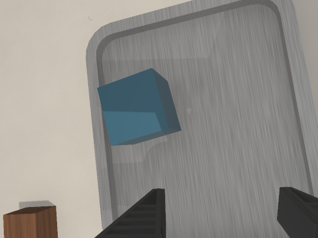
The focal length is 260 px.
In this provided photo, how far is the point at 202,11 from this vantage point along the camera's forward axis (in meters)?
0.140

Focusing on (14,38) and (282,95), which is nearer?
(282,95)

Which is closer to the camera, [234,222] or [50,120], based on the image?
[234,222]

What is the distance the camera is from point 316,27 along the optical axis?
5.22 inches

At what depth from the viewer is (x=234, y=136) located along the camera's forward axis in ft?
0.449

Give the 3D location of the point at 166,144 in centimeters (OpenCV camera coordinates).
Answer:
(0.4, 1.4, 14.7)

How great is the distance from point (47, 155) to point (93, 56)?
0.232ft

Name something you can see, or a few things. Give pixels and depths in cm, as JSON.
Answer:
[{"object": "tray", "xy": [219, 112], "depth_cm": 14.0}, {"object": "block", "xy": [138, 108], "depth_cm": 12.2}]

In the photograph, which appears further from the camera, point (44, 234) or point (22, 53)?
point (22, 53)

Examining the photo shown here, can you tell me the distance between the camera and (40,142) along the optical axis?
173mm

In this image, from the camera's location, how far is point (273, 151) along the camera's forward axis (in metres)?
0.131

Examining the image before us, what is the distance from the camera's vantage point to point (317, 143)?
0.120 m

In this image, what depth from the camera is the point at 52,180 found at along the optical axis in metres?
0.169

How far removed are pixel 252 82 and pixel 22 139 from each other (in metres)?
0.149

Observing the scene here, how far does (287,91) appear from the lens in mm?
131

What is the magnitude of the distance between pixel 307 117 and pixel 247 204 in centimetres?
5.1

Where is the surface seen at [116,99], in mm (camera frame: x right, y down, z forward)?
(-20, -9, 125)

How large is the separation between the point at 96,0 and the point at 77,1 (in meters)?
0.014
